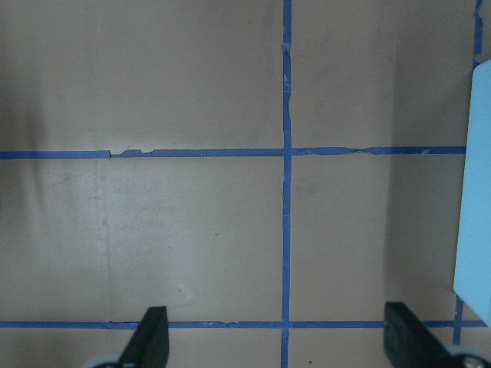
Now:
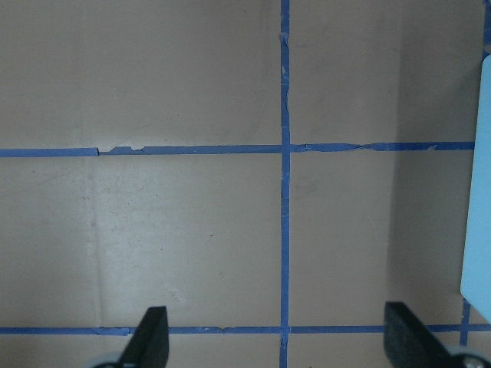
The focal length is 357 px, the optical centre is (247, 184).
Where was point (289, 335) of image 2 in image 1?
[290, 330]
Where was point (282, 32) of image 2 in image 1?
[284, 43]
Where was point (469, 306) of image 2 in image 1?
[462, 303]
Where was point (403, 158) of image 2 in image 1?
[399, 161]
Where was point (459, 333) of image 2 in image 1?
[452, 329]
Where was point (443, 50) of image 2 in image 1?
[435, 59]
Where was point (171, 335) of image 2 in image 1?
[177, 330]
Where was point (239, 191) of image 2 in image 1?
[243, 192]
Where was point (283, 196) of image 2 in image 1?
[285, 197]
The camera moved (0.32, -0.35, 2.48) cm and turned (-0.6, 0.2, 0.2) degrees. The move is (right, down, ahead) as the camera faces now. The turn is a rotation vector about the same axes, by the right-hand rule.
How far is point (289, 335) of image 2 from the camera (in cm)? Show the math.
Match in image 1: (290, 330)
Lens distortion: small
Without the rotation = (290, 330) rotated by (0.6, -0.2, -0.2) degrees = (289, 325)
Shift in y = 325 - 335 = -10 px
Pixels from centre = 325 - 184 = 141 px
Depth = (focal length * move down - pixels from centre * move ahead) / shift = (357 * (-0.35) - 141 * 2.48) / (-10) = (-124.95 - 349.68) / (-10) = -474.63 / (-10) = 47.5 cm
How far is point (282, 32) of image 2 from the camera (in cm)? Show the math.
Match in image 1: (284, 43)
Lens distortion: small
Without the rotation = (284, 43) rotated by (0.6, -0.2, -0.2) degrees = (282, 39)
Shift in y = 39 - 32 = 7 px, too small to triangulate
Estimated depth ~ 41.6 cm
